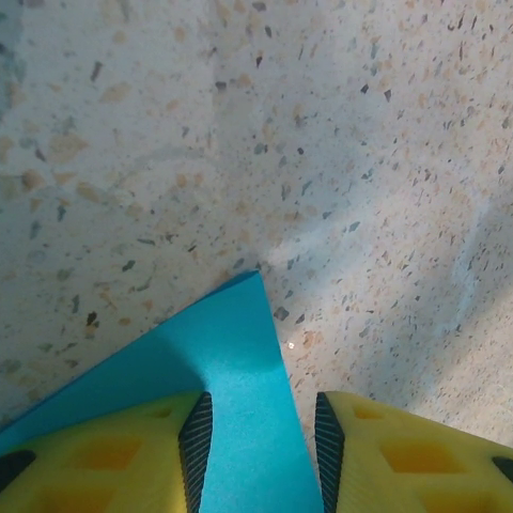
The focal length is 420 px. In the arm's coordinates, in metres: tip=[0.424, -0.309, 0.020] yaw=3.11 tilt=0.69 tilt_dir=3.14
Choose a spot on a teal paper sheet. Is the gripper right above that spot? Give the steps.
Teal paper sheet: at (218, 347)
Spot straight below the gripper: (241, 390)
Offset right in the image ≈ -0.006 m
Offset up in the image ≈ 0.016 m
Image right, in the arm's axes = (cos(yaw), sin(yaw)) = (cos(3.11), sin(3.11)) = (-1.000, 0.032)
Image up, in the arm's axes = (-sin(yaw), cos(yaw)) = (-0.032, -1.000)
Move = offset right · image right + offset up · image up = -0.006 · (-1.000, 0.032) + 0.016 · (-0.032, -1.000) = (0.005, -0.016) m
Target = tip + move = (0.424, -0.309) + (0.005, -0.016) = (0.429, -0.325) m
Length of the move = √(0.005² + (-0.016)²) = 0.017 m
Lined up (within 0.02 m)? 0.017 < 0.02, so yes
